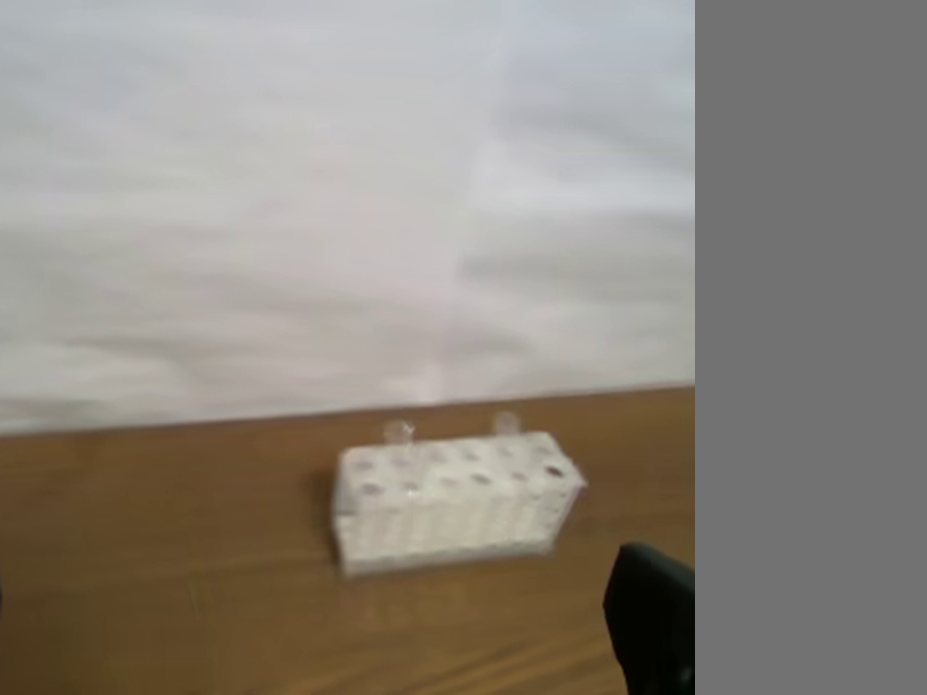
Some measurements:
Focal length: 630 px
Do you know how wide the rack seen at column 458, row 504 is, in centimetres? 10.2 cm
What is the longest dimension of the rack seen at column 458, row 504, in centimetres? 19.5 cm
